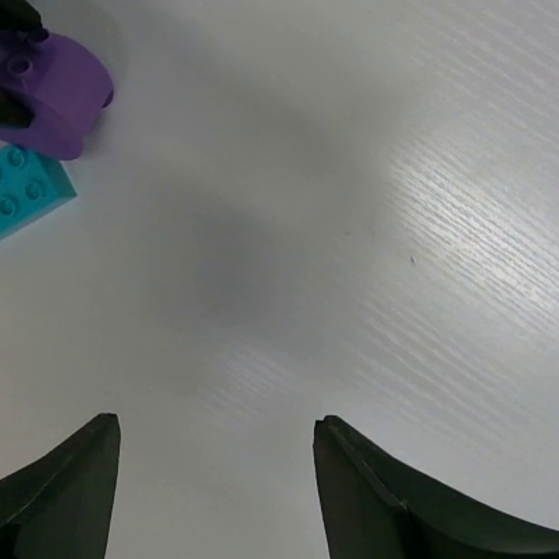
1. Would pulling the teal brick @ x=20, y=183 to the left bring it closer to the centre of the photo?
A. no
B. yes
A
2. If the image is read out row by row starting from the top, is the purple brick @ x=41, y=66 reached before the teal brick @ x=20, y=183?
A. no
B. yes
B
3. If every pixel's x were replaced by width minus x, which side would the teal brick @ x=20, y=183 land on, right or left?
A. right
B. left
A
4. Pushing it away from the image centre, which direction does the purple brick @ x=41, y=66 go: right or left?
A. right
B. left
B
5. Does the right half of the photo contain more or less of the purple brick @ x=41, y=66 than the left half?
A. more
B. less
B
